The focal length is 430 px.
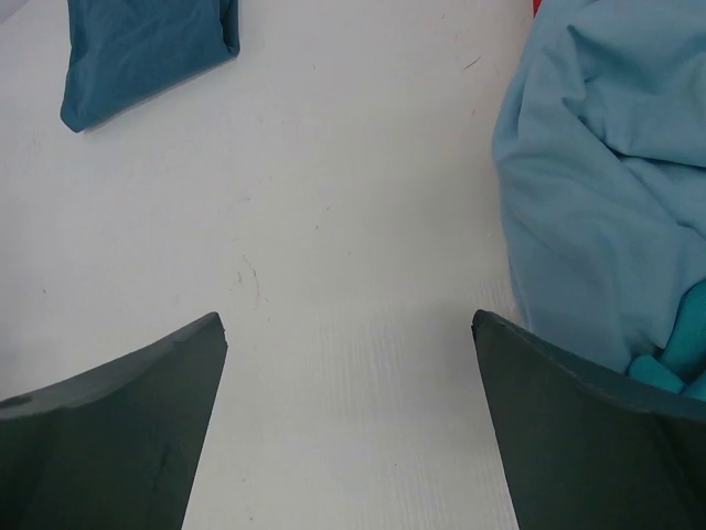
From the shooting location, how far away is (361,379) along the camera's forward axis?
0.303m

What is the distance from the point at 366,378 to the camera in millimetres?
302

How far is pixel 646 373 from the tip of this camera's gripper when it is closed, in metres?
0.113

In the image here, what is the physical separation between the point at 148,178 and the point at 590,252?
1.368 ft

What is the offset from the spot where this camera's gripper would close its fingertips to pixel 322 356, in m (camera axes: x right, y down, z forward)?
(-0.022, 0.046, 0.170)

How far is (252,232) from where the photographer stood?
36.6cm

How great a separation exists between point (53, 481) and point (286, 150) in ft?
1.063

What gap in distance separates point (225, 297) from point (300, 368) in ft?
0.318

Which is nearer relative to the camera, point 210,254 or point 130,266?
point 210,254

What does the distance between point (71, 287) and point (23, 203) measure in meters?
0.167

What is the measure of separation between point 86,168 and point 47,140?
10.2 cm

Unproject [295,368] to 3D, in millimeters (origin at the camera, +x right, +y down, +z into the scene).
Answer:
(-45, 74, 330)

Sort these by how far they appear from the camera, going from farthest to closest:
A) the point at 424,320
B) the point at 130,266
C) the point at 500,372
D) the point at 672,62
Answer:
1. the point at 130,266
2. the point at 424,320
3. the point at 672,62
4. the point at 500,372

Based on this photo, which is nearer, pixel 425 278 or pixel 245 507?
pixel 425 278

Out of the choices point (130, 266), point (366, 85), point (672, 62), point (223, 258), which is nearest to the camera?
point (672, 62)

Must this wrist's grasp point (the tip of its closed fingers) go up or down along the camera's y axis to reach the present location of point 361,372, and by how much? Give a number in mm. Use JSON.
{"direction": "down", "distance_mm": 54}

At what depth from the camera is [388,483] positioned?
28.5cm

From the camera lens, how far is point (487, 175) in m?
0.280

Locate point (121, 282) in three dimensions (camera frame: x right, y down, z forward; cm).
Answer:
(-23.8, 1.1, 43.8)

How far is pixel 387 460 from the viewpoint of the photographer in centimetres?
28.7

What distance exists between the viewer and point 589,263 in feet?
0.555

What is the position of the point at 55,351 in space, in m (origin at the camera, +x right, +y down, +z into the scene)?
(-0.335, 0.091, 0.478)

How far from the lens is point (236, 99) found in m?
0.394

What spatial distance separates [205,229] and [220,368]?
0.272 m

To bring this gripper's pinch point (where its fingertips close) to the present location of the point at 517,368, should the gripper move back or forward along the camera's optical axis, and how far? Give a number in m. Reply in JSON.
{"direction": "back", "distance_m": 0.037}

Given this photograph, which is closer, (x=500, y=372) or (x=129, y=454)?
(x=129, y=454)

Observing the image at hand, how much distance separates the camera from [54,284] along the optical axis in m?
0.495
